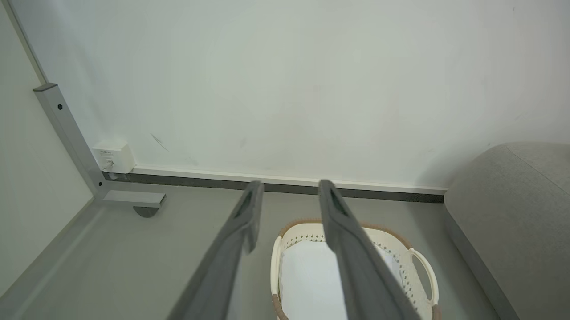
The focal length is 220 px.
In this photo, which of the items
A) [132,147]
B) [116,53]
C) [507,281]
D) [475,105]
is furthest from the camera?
[132,147]

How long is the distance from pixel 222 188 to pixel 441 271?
0.725 m

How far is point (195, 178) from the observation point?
0.754 m

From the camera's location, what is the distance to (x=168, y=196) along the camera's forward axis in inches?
28.79

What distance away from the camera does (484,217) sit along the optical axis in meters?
0.509

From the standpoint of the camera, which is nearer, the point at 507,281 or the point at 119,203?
the point at 507,281

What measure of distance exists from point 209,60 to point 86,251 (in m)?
0.598

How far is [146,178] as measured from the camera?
2.460ft

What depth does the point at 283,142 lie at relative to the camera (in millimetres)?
673

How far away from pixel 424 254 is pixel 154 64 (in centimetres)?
91.5

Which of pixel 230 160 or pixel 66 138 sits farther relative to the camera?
pixel 230 160

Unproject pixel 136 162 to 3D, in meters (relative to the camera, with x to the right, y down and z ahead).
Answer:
(-0.507, -0.023, 0.727)

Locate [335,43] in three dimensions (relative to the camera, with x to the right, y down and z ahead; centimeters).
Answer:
(11.8, -30.1, 51.0)

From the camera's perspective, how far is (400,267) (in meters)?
0.482

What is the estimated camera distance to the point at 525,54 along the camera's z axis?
504 millimetres

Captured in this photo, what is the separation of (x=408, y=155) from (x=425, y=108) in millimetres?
158

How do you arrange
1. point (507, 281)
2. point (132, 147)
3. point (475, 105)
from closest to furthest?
point (507, 281)
point (475, 105)
point (132, 147)

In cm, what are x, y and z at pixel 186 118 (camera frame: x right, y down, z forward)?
(-28.9, -15.1, 62.9)

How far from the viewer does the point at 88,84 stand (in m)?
0.572

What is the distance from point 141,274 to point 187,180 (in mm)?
324

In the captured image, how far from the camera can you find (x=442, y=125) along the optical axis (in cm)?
62.8

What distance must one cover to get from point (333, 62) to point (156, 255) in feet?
2.223

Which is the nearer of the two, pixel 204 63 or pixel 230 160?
pixel 204 63
